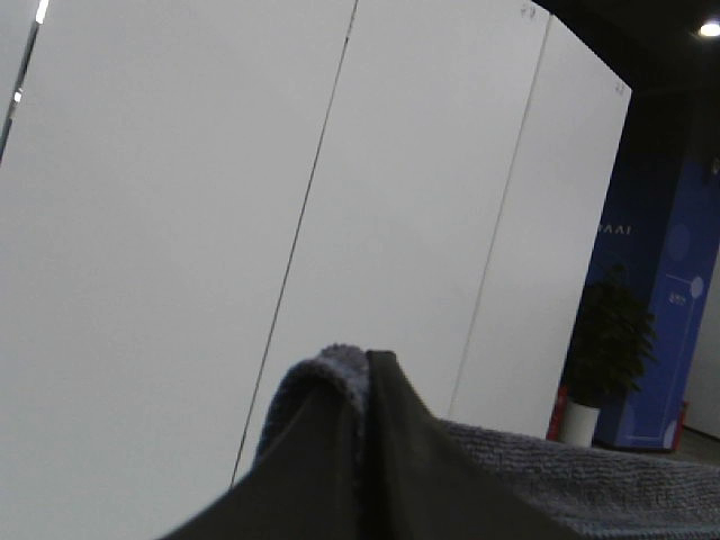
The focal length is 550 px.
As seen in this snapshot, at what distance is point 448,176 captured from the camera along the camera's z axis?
103.8 centimetres

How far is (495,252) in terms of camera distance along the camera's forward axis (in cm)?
114.9

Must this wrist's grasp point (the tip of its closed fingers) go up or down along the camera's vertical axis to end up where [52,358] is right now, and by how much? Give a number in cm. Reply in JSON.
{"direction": "down", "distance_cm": 10.8}

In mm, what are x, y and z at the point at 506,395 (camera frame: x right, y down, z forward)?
(325, 328, 1220)

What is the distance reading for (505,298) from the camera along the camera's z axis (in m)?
1.191

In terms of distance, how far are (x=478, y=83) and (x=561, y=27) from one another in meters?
0.278

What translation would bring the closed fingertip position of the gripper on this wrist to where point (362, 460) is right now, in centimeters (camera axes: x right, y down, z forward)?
(0.1, 0.4, -2.9)

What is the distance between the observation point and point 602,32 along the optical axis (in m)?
4.366

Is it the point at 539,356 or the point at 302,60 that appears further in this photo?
the point at 539,356

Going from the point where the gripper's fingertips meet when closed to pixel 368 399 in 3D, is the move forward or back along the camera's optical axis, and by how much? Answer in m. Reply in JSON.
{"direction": "back", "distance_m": 0.024}

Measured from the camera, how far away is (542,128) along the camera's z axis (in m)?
1.187

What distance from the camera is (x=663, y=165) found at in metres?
5.594

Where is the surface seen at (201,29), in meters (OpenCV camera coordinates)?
(-0.208, -0.287, 0.744)

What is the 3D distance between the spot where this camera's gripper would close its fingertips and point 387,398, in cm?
2.8

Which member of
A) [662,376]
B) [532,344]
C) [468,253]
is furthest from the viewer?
[662,376]

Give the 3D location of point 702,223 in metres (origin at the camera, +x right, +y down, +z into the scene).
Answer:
(3.556, -0.230, 5.787)

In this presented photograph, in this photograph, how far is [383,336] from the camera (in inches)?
38.78

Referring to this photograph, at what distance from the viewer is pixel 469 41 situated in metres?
1.014

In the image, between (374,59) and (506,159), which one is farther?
(506,159)

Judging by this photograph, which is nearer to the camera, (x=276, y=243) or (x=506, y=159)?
(x=276, y=243)

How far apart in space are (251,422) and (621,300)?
17.283 ft

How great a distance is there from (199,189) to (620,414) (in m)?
5.638

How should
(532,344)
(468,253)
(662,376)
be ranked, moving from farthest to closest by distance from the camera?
(662,376) > (532,344) > (468,253)

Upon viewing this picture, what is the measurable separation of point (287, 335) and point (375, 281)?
185mm

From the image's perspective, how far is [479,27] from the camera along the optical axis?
1.022 m

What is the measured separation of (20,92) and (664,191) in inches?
235.48

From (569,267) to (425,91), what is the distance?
2.040 ft
